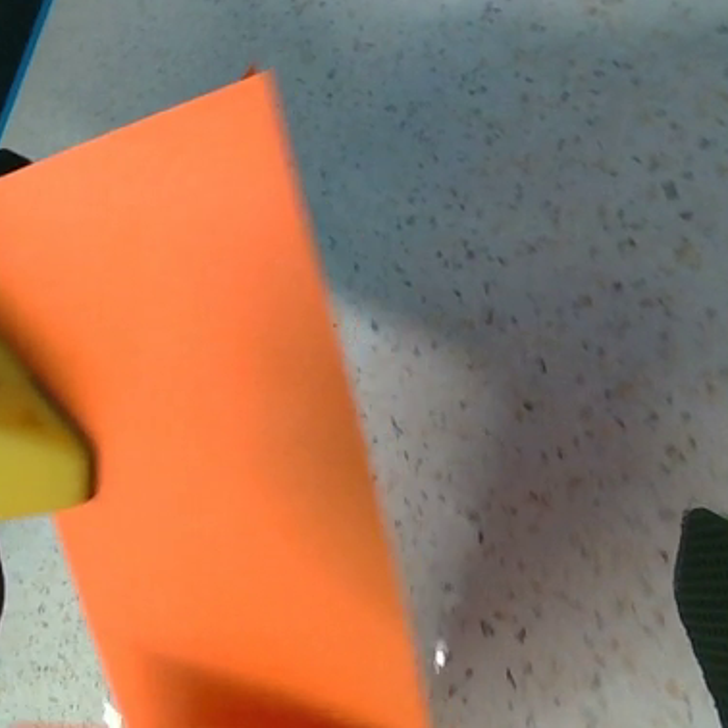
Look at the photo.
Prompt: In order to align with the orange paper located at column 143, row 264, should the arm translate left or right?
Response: left

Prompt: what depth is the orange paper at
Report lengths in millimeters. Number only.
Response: 126

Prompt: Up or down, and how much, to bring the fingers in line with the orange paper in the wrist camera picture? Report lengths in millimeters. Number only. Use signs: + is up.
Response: +18

